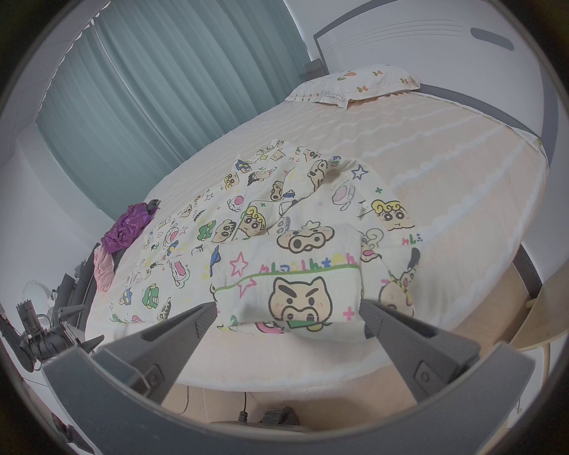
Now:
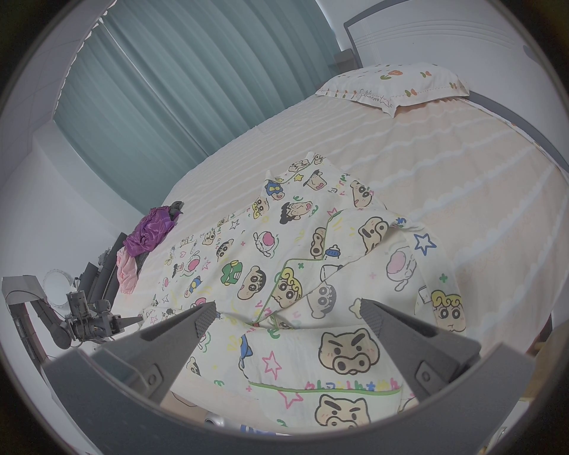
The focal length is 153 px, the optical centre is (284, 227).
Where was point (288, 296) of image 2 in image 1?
[253, 226]
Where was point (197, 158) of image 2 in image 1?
[173, 164]
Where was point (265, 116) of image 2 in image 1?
[239, 122]
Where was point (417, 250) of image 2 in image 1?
[354, 179]
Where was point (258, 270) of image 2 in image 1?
[230, 222]
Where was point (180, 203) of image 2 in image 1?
[157, 201]
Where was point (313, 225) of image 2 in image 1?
[272, 180]
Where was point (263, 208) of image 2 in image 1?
[234, 180]
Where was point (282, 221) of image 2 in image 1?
[248, 184]
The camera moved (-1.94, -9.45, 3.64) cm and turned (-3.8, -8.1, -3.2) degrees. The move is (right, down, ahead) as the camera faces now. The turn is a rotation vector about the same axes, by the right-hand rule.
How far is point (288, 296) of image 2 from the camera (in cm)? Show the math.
Same point in image 1: (253, 226)
Lens distortion: small
Corrected for the turn = (253, 226) rotated by (3.8, 8.1, 3.2) degrees = (275, 215)
Disparity in y = 215 − 296 = -81 px
Pixels from centre = 215 − 227 = -12 px
Depth = (focal length × move down − pixels from centre × move ahead) ÷ disparity = (153 × (-9.45) − (-12) × 3.64) ÷ (-81) = (-1445.85 − (-43.68)) ÷ (-81) = -1402.17 ÷ (-81) = 17.3 cm
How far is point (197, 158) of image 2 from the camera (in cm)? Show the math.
Same point in image 1: (173, 164)
Lens distortion: too large to triangulate
Estimated depth ≈ 144.2 cm
